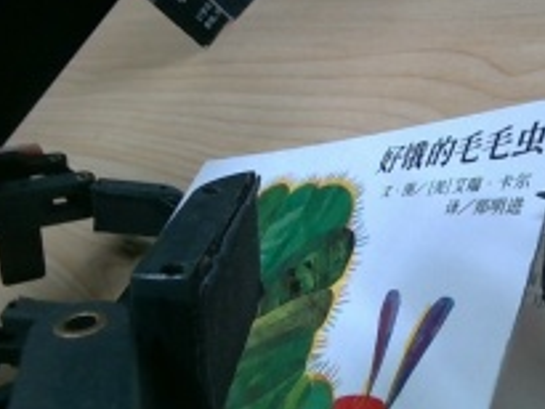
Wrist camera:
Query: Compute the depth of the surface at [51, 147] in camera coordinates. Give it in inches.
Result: 17.6 in
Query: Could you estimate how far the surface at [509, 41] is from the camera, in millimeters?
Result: 198 mm
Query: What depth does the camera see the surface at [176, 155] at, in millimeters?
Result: 316 mm
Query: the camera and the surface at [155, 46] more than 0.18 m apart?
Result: yes
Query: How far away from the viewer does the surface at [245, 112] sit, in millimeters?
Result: 292 mm
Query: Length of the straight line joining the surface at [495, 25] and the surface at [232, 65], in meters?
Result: 0.164 m
